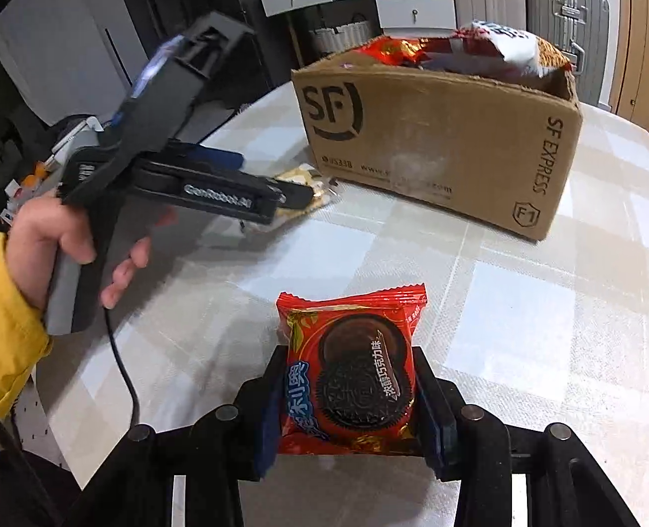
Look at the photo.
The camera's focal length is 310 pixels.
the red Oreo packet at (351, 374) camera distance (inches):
3.6
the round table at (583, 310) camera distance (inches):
5.0
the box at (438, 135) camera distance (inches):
6.2
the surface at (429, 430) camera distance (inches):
2.8
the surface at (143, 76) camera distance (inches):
4.4
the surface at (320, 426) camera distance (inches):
3.4
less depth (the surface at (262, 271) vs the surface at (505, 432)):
surface at (505, 432)
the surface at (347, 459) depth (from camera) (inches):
4.7
